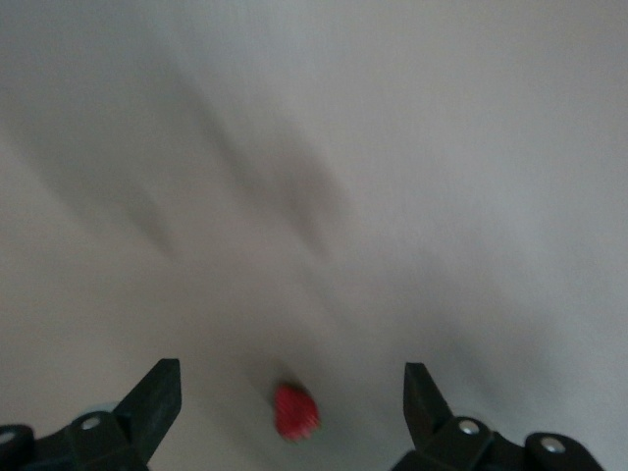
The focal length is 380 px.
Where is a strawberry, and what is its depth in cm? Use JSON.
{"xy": [294, 411], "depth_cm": 25.8}
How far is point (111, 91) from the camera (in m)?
0.212
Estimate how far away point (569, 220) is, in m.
0.239
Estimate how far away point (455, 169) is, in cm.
22.8
